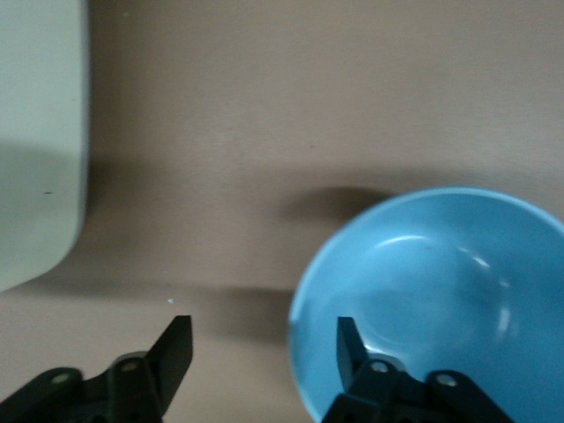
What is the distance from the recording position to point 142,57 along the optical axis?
18.4cm

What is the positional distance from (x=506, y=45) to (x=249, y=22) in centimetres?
13.6

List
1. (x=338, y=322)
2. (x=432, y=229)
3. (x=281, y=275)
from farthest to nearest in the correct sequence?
(x=281, y=275) → (x=432, y=229) → (x=338, y=322)

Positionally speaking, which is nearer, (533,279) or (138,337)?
(533,279)

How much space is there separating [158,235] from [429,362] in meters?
0.171

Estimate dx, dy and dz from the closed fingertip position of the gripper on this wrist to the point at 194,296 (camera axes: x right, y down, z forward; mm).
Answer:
(-43, -14, 37)

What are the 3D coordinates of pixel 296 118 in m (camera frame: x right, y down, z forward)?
(0.006, -0.053, 0.186)

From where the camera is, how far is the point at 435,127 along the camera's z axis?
18.4 centimetres

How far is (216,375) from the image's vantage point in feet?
0.680

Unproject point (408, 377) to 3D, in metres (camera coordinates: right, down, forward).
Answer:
(0.041, 0.054, 0.114)

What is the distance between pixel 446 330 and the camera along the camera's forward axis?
0.189m

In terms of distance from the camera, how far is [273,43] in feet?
0.596

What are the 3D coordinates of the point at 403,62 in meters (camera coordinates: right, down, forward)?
(0.063, -0.082, 0.181)

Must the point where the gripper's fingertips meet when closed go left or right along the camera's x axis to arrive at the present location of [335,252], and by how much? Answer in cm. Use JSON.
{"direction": "right", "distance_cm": 3.4}

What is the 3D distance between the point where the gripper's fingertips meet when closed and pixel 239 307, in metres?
0.041

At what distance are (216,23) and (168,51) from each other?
30mm

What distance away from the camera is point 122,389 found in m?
0.101

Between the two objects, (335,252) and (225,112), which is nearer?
(335,252)

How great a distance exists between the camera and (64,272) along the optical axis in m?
0.202

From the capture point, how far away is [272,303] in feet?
0.658

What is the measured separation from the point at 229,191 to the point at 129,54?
92 millimetres

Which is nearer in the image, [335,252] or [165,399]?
[165,399]

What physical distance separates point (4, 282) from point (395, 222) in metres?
0.180

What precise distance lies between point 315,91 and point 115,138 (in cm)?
11.4

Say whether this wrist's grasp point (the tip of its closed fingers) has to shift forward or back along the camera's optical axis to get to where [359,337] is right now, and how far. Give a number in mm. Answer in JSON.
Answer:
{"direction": "back", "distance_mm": 30}

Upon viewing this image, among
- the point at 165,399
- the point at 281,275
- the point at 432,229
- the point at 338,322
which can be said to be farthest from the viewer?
the point at 281,275

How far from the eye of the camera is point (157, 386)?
118 mm
